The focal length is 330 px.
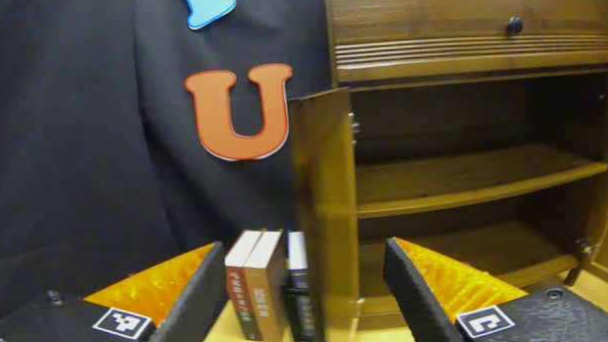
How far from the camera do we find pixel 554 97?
0.593m

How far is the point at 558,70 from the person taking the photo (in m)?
0.362

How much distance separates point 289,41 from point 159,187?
64.2 cm

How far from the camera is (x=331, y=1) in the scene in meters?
0.373

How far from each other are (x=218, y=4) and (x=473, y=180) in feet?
2.718

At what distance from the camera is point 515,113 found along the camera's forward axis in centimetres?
70.7

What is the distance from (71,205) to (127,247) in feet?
0.687

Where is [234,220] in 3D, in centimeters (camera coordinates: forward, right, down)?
(96.4, -21.1, 17.7)

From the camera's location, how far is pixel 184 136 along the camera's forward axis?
0.891 m

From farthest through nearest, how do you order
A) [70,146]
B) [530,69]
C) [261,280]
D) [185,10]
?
1. [185,10]
2. [70,146]
3. [261,280]
4. [530,69]

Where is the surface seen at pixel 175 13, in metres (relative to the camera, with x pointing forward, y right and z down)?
(0.792, -0.396, -0.512)

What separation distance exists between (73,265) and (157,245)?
0.286 m

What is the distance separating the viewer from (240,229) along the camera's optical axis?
38.36 inches

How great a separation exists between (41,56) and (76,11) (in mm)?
173

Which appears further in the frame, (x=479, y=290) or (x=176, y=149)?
(x=176, y=149)

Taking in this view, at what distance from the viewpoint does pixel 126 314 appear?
8.3 centimetres

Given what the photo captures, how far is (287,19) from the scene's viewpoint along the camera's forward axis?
78.8cm

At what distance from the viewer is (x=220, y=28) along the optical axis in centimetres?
80.3

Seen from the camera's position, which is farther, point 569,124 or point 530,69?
point 569,124

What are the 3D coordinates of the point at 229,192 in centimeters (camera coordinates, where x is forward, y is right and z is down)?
(93.6, -21.9, 7.7)

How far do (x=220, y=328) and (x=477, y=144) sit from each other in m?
0.773

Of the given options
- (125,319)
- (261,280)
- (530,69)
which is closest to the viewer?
(125,319)

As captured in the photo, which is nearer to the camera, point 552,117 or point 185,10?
point 552,117
